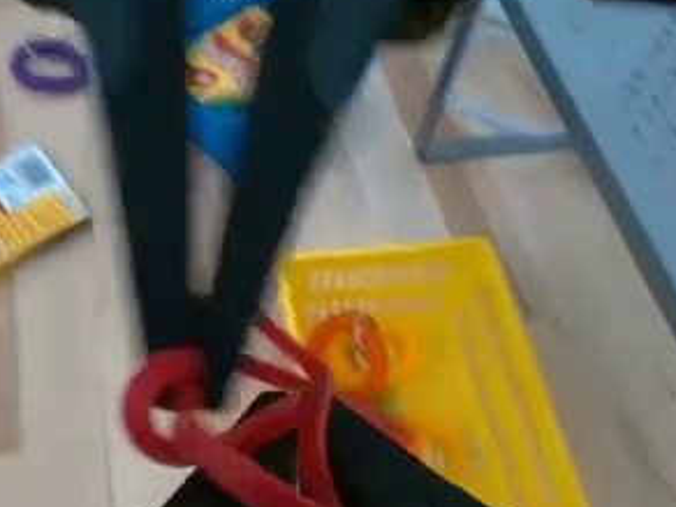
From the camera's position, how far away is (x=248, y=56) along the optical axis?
1.698 feet

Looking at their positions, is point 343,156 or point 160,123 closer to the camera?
point 160,123

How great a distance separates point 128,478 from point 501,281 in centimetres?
21.2

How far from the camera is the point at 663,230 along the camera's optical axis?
299 millimetres

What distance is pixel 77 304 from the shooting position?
41.4 centimetres

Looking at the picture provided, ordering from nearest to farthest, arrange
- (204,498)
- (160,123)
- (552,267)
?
1. (204,498)
2. (160,123)
3. (552,267)

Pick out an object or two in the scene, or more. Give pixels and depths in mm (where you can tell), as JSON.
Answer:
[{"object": "yellow bin", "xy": [466, 394], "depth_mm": 412}, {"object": "band", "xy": [167, 406]}]

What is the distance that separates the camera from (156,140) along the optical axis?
3.47 inches

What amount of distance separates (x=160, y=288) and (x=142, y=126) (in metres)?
0.02

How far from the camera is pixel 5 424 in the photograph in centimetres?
36.7

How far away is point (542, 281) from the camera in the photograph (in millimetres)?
470

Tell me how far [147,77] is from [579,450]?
0.38m

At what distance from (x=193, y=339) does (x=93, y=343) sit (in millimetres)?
338

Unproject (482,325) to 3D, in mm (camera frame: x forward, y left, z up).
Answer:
(406, -73, -38)

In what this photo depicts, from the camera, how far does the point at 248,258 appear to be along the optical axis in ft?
0.29

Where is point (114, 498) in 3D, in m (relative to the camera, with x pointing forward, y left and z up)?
(0.355, 0.111, -0.122)

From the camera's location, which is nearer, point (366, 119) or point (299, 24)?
point (299, 24)

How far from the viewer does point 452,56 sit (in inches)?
17.59
